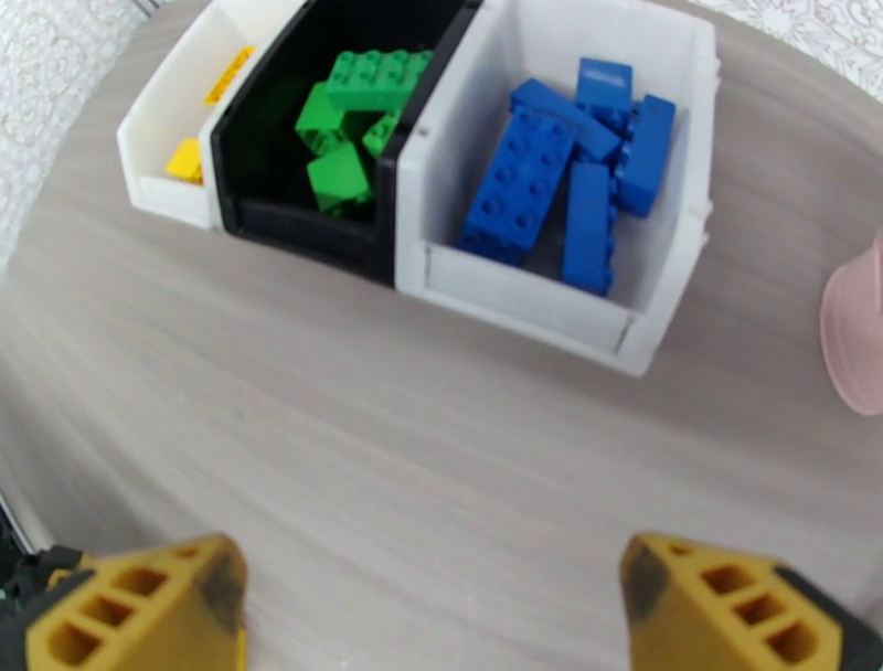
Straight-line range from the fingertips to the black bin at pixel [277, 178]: 25.1 cm.
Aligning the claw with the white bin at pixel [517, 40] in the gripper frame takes 4.4 cm right and 13.7 cm up.
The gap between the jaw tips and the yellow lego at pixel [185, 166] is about 30.8 cm.
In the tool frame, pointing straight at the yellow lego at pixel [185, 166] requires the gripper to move up.
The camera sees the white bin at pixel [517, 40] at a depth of 22.1 cm.
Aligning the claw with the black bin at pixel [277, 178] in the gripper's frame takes 10.2 cm left and 5.3 cm up.
